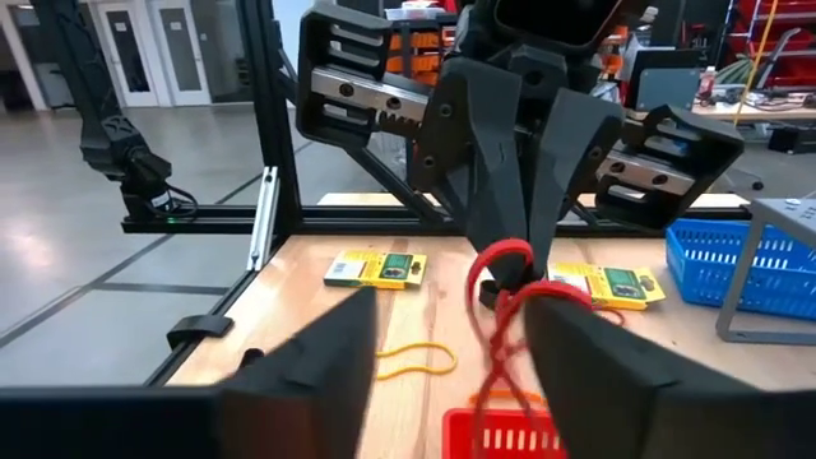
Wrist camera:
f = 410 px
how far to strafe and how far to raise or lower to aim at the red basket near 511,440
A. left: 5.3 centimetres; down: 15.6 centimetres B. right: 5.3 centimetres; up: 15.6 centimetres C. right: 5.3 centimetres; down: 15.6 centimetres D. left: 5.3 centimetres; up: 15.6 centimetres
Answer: C. right: 5.3 centimetres; down: 15.6 centimetres
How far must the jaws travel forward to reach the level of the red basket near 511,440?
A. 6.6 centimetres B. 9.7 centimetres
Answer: B. 9.7 centimetres
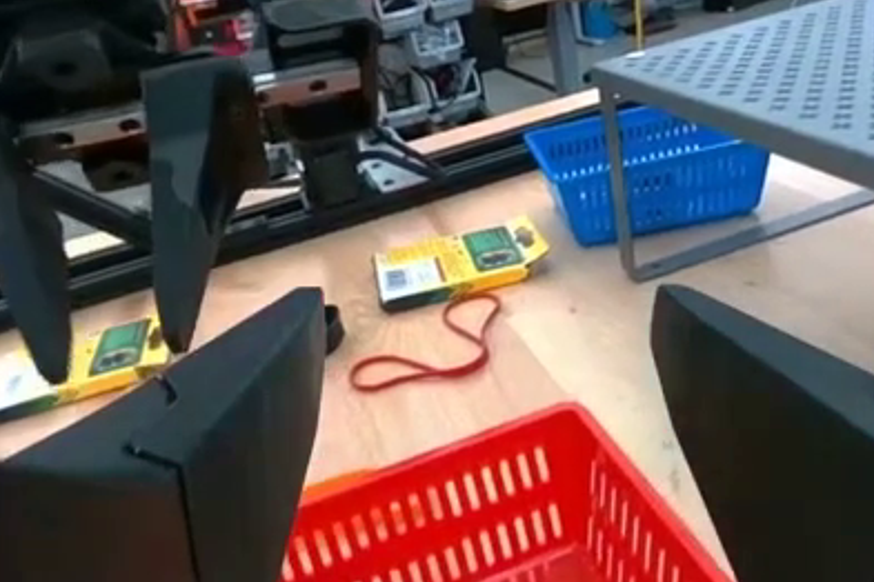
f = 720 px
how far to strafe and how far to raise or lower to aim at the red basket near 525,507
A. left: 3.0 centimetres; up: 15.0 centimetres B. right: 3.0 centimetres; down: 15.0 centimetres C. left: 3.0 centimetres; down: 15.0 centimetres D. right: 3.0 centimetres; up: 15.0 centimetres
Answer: B. right: 3.0 centimetres; down: 15.0 centimetres
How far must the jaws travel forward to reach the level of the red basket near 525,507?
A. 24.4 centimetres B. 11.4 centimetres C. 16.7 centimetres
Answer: B. 11.4 centimetres
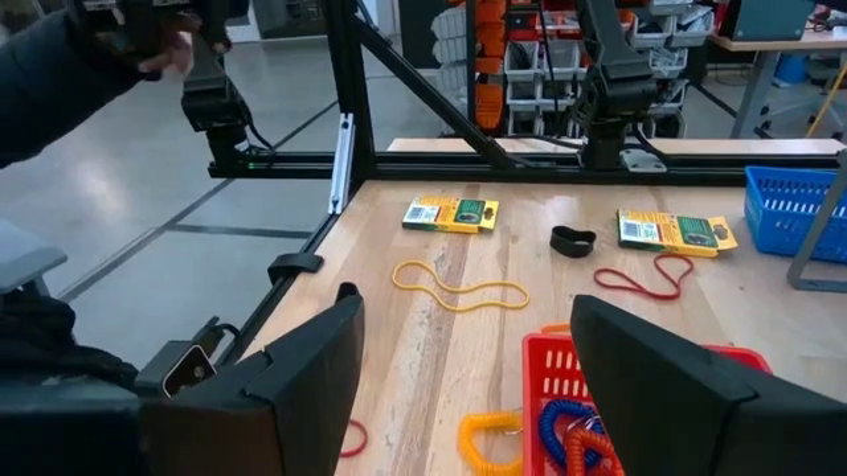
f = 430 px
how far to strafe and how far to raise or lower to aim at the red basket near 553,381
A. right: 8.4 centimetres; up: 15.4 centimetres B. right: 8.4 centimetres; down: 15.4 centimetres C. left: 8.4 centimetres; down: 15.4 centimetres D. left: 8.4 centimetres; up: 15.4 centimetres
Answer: B. right: 8.4 centimetres; down: 15.4 centimetres
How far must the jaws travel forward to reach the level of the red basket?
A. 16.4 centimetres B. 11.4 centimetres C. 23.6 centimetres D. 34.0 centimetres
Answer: A. 16.4 centimetres
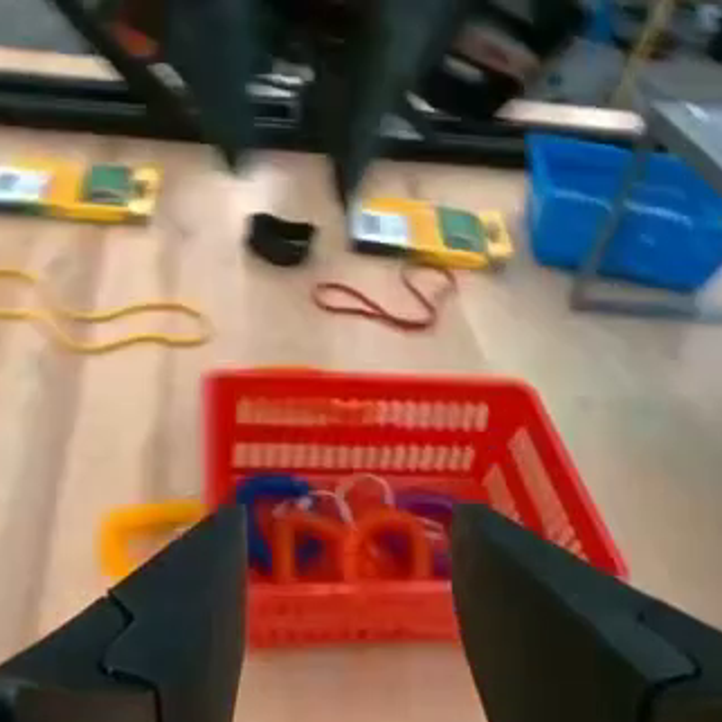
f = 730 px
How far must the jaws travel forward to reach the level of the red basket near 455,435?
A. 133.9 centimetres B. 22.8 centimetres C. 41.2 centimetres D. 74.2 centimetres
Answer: B. 22.8 centimetres
